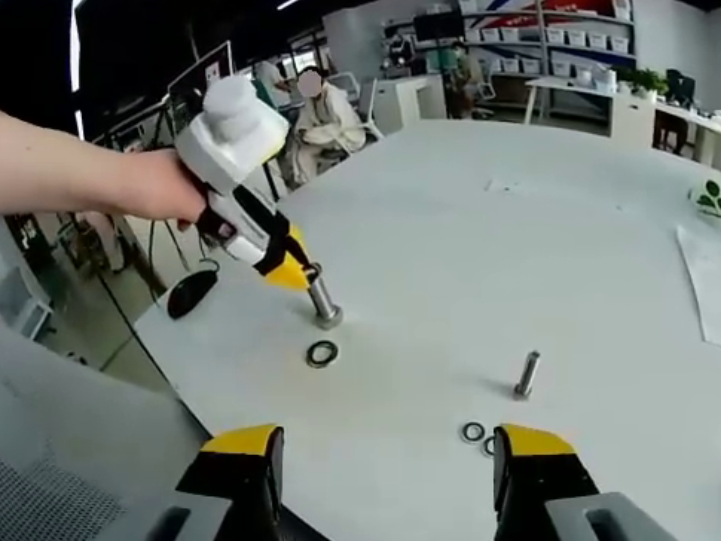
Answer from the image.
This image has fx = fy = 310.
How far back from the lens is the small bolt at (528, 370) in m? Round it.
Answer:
0.2 m
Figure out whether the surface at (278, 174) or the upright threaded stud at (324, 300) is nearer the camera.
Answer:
the upright threaded stud at (324, 300)
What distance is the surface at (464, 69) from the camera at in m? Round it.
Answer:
3.8 m
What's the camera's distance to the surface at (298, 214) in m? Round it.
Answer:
0.6 m
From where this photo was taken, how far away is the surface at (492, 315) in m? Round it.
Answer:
0.3 m
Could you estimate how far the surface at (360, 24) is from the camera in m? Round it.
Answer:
4.4 m
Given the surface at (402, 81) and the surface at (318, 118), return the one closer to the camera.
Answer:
the surface at (318, 118)
